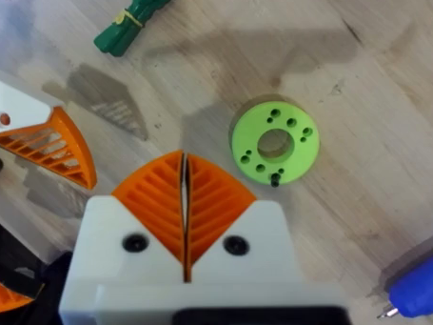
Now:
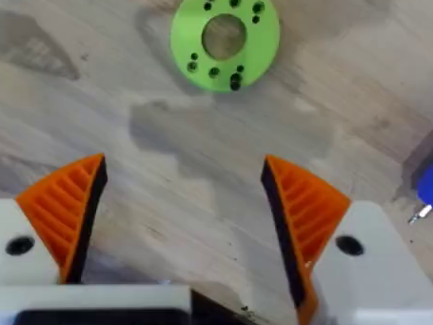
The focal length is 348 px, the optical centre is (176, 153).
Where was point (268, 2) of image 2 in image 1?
[316, 130]
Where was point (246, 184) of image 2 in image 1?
hidden
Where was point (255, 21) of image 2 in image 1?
[302, 140]
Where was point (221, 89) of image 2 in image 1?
[262, 181]
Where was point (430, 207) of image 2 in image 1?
[396, 310]
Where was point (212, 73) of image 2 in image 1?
[259, 168]
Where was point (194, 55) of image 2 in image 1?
[249, 151]
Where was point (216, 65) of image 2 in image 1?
[263, 163]
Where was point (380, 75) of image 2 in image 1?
[381, 200]
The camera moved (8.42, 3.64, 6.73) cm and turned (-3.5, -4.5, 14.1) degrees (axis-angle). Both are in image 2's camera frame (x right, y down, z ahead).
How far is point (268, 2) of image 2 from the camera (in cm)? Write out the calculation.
Same point in image 1: (316, 130)
Lens distortion: small
With the camera's turn undone = (316, 130) rotated by (3.5, 4.5, -14.1) degrees = (337, 69)
Parallax in x = 337 - 268 = 69 px
Pixels from centre = 337 - 176 = 161 px
Depth = (focal length * move right - pixels from centre * move ahead) / parallax = (348 * 8.42 - 161 * 6.73) / 69 = (2930.16 - 1083.53) / 69 = 1846.63 / 69 = 26.8 cm
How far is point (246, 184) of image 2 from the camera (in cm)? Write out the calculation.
Same point in image 1: hidden, so can't triangulate
Estimated depth ~ 35.4 cm
